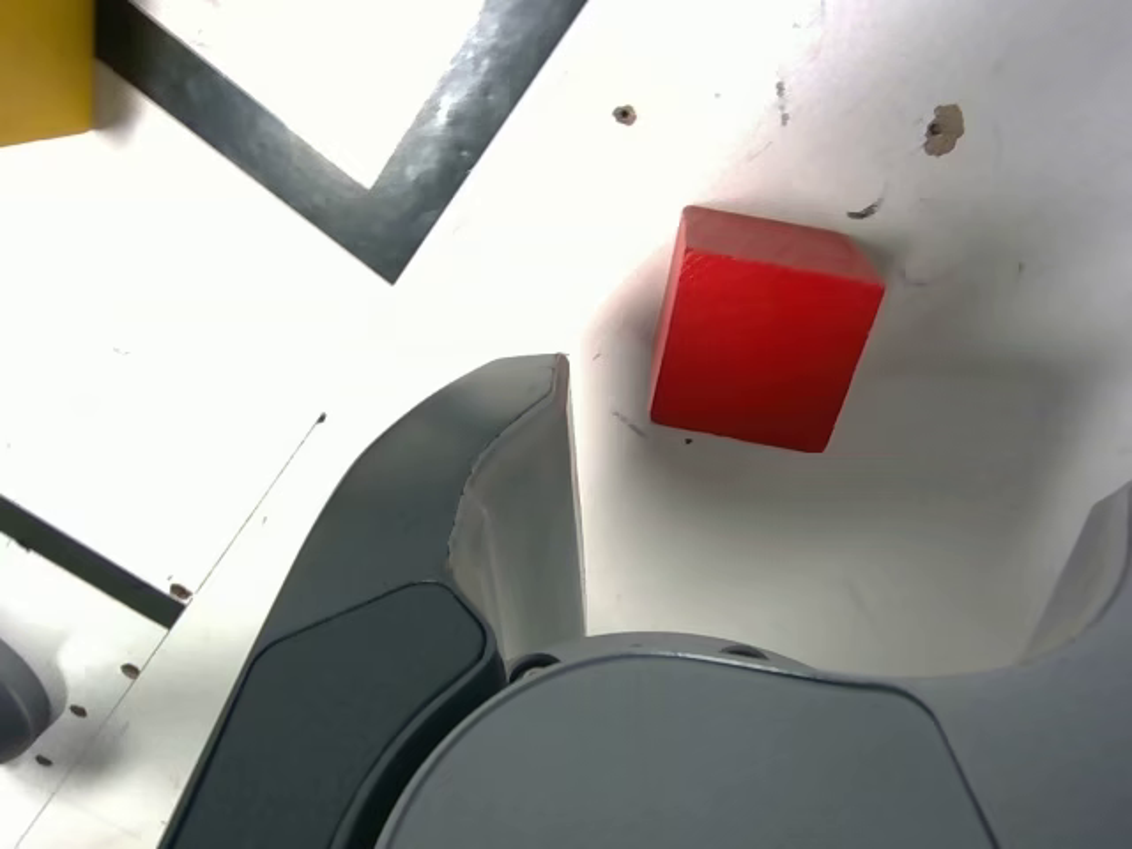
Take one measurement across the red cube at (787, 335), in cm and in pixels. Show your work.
Physical span ≈ 4.1 cm
Endpoints: (663, 312), (862, 350)
Span in the image = √((862 − 663)² + (350 − 312)²) = 203 px
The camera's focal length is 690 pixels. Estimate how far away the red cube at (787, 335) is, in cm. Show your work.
Depth = focal length × physical span / span in the image = 690 × 4.1 / 203 = 13.9 cm
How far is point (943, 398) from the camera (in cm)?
18.3
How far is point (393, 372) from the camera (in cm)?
20.4
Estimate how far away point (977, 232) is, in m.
0.16
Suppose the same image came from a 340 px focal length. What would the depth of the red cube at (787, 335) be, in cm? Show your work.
Depth = focal length × physical span / span in the image = 340 × 4.1 / 203 = 6.9 cm
